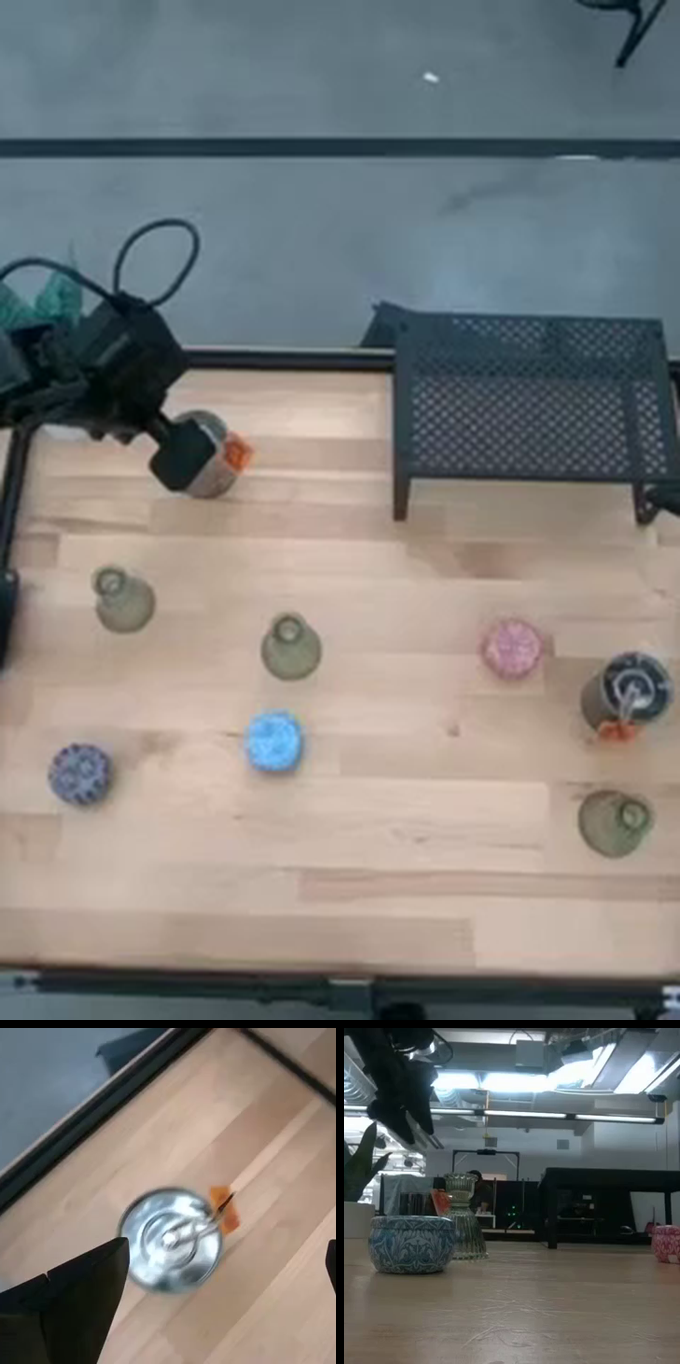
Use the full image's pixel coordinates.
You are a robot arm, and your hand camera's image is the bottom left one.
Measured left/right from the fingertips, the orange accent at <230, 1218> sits 1.2 centimetres right.
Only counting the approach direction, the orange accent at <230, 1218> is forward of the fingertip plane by 10.7 centimetres.
